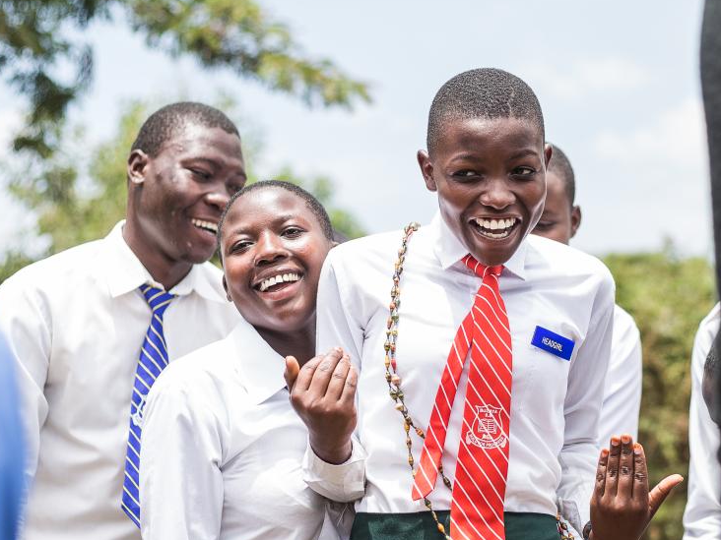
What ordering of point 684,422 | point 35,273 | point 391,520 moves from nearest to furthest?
1. point 391,520
2. point 35,273
3. point 684,422

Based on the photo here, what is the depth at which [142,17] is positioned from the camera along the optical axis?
10.6 meters

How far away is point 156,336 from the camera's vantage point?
4450 millimetres

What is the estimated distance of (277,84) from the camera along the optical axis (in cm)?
1029

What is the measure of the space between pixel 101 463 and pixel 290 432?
0.65m

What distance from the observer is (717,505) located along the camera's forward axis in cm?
386

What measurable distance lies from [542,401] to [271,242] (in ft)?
3.26

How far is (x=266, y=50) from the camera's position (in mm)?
10448

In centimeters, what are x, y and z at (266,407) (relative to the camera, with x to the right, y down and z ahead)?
(-27, 39, 399)

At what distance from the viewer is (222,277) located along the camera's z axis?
490 cm

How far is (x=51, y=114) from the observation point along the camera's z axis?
35.9 ft

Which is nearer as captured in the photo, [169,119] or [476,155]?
[476,155]

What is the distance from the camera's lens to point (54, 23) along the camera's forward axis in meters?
10.7

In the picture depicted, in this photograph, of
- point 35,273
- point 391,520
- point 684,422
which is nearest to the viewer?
point 391,520

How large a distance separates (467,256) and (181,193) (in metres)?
1.26

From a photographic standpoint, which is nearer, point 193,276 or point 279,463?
point 279,463

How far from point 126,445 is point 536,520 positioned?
1323 mm

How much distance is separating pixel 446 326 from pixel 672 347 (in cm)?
676

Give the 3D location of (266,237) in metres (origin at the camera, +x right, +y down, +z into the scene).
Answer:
(-0.28, -0.10, 4.24)

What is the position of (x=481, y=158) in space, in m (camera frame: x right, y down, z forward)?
(0.33, -0.31, 3.84)

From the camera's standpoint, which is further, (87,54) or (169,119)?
(87,54)

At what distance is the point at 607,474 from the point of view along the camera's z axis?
11.6 ft

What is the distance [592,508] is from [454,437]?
407 millimetres
